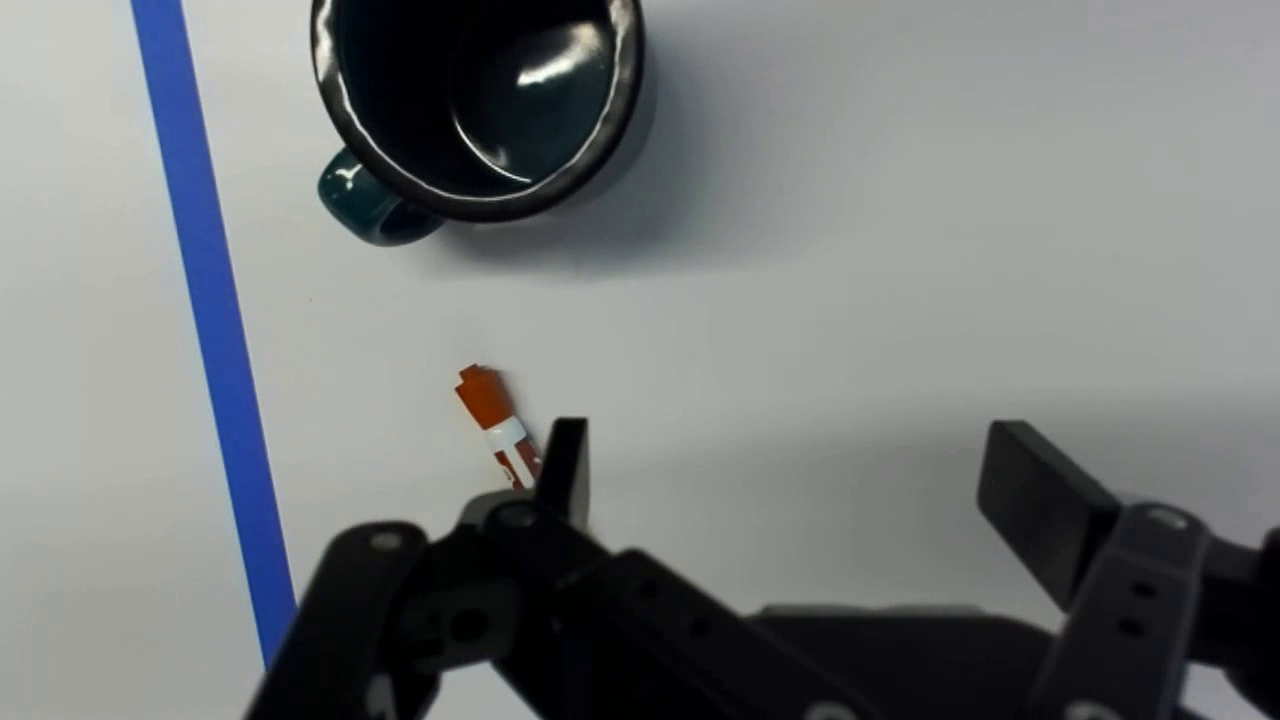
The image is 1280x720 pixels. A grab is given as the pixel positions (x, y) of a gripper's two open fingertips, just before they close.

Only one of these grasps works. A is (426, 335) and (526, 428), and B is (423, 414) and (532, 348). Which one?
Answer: B

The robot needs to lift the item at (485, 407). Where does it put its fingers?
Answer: [[444, 411], [528, 391]]

